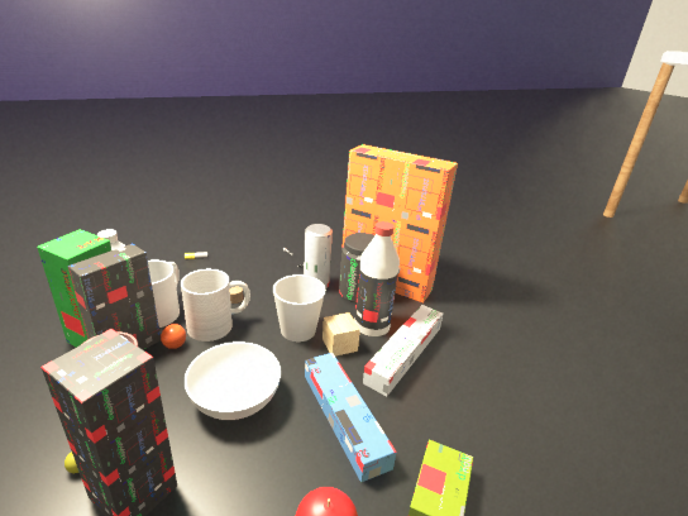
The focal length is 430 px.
1. Along the viewing direction, how far away is the box at pixel 401,350 (metres)? Tell me briefly.
It's 0.689 metres away.
2. The mug at pixel 210,306 — depth (metres)? Tell me briefly.
Depth: 0.693 metres.
3. Is the ball at pixel 173,337 less than 0.3 metres away from where the picture was taken?
No.
4. the depth at pixel 259,321 (metres)? Tell me briefly.
The depth is 0.782 metres.
5. farther from camera: pixel 161,167 or pixel 323,378? Tell me briefly.
I think pixel 161,167.
